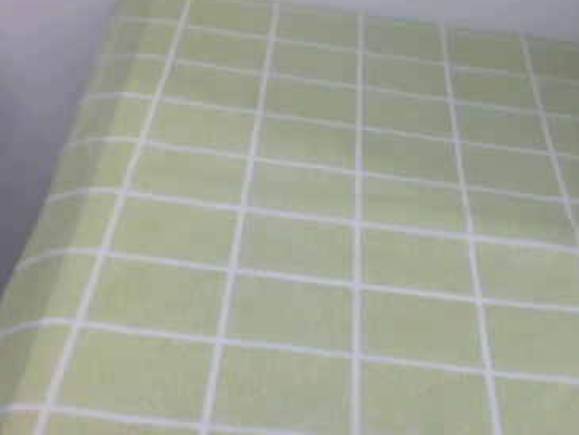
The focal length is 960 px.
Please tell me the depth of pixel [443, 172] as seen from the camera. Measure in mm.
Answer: about 430 millimeters
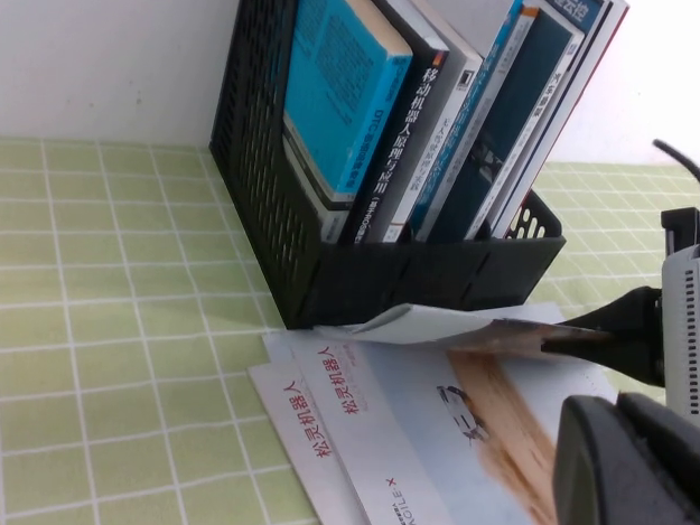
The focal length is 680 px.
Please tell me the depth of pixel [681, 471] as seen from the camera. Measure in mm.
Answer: about 91 millimeters
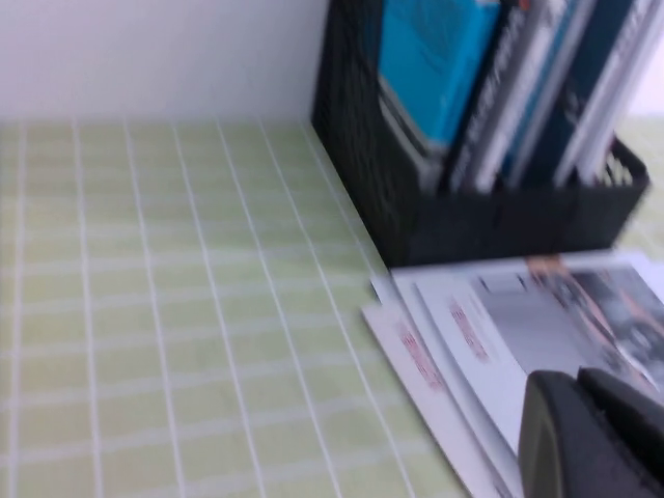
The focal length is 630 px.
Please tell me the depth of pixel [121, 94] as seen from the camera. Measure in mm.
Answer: about 636 millimeters
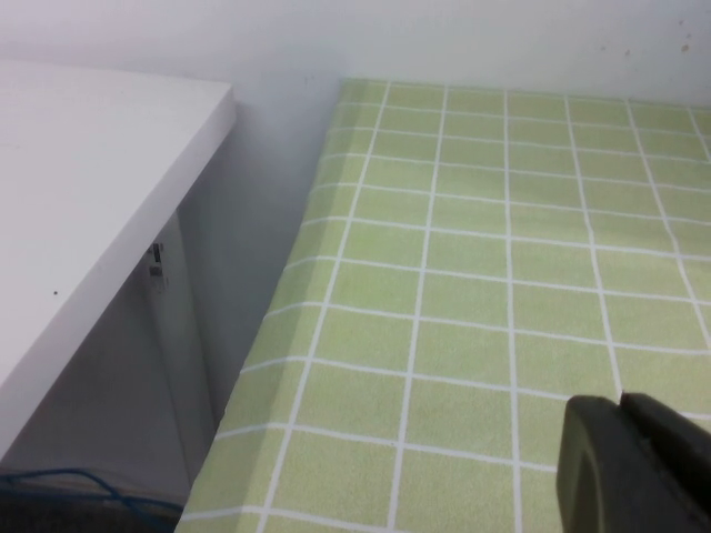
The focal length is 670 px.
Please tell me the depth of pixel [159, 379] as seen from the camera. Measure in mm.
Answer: about 744 millimeters
